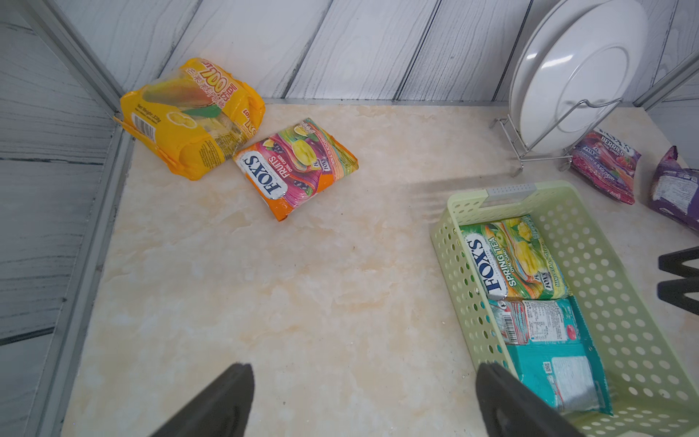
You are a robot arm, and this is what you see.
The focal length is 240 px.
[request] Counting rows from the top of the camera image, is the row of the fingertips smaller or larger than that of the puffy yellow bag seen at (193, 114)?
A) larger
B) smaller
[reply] A) larger
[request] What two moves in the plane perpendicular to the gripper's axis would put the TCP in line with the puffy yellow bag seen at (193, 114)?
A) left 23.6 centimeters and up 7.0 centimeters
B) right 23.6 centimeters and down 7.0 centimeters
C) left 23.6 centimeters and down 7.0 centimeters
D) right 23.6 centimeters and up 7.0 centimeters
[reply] A) left 23.6 centimeters and up 7.0 centimeters
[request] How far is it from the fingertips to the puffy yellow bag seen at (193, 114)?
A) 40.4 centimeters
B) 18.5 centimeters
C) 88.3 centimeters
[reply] A) 40.4 centimeters
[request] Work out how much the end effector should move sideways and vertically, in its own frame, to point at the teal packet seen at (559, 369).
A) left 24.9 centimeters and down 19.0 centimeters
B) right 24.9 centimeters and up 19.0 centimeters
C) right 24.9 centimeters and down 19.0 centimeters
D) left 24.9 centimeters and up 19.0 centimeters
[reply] C) right 24.9 centimeters and down 19.0 centimeters
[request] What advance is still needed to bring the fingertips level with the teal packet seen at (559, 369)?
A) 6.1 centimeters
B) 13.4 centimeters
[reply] B) 13.4 centimeters
